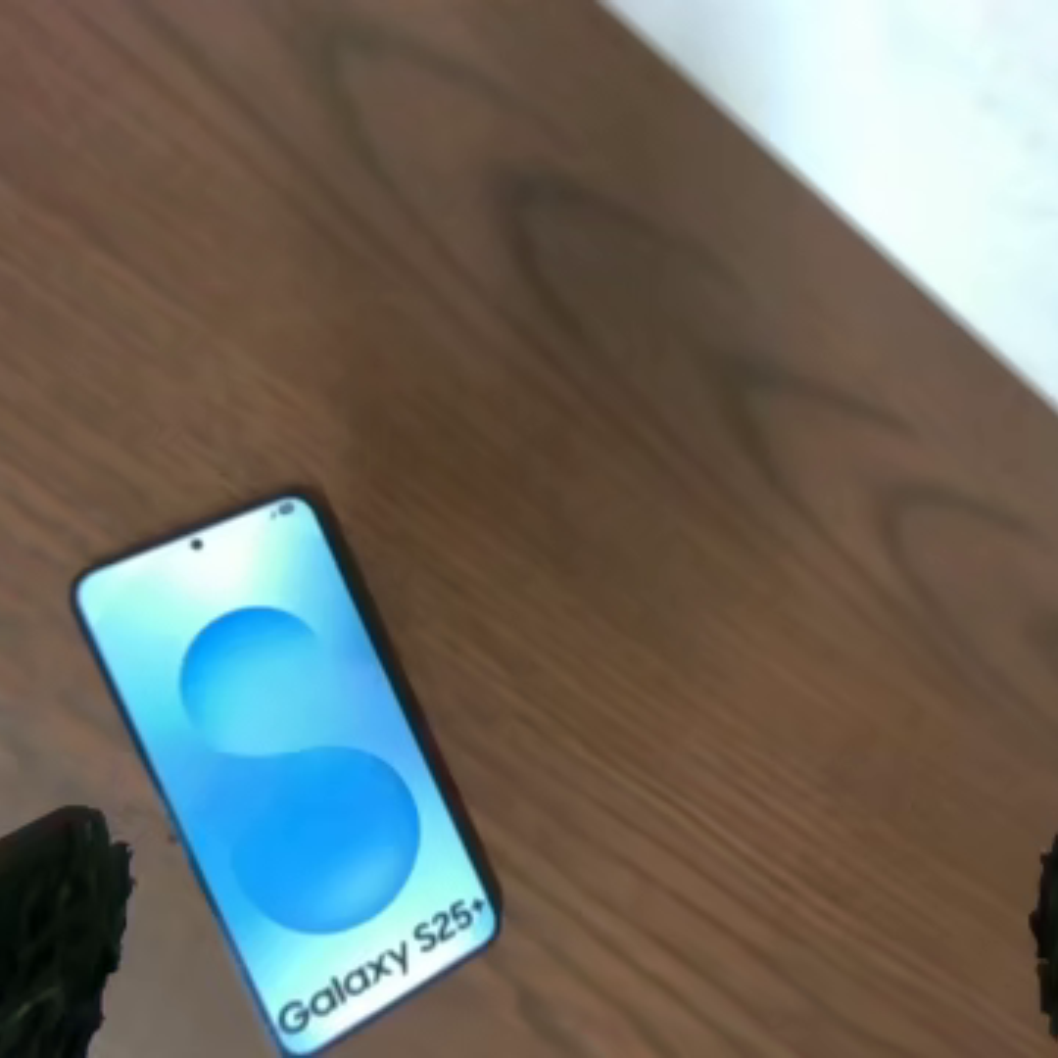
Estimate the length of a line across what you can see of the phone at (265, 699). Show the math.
Physical span ~ 15.6 cm
Edge pixels: (190, 534), (401, 996)
Span in the image = sqrt((401 - 190)**2 + (996 - 534)**2) = 508 px
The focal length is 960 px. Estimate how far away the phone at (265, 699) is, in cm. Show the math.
Depth = focal length * physical span / span in the image = 960 * 15.6 / 508 = 29.5 cm
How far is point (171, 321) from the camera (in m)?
0.30
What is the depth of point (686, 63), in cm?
39.2
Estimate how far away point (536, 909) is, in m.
0.32
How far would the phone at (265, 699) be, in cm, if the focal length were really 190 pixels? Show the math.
Depth = focal length * physical span / span in the image = 190 * 15.6 / 508 = 5.8 cm
